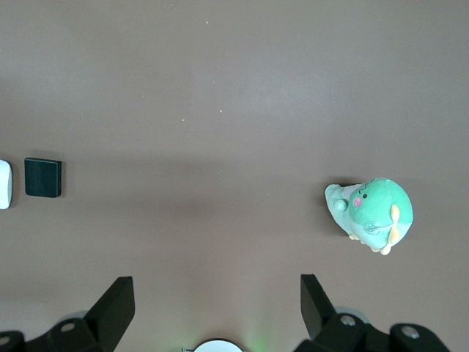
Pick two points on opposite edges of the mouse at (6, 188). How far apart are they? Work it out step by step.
Physical size ≈ 10.7 cm
Edge pixels: (6, 161), (6, 208)
Apparent size = 208 − 161 = 47 px
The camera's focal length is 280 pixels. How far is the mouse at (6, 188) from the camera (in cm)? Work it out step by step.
Distance from the camera = focal length × physical size ÷ apparent size = 280 × 10.7 ÷ 47 = 63.7 cm
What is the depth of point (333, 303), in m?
0.696
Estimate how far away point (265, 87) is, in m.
0.597
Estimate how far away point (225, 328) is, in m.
0.711
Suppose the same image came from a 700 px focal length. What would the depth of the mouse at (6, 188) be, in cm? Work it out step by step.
Distance from the camera = focal length × physical size ÷ apparent size = 700 × 10.7 ÷ 47 = 159.4 cm
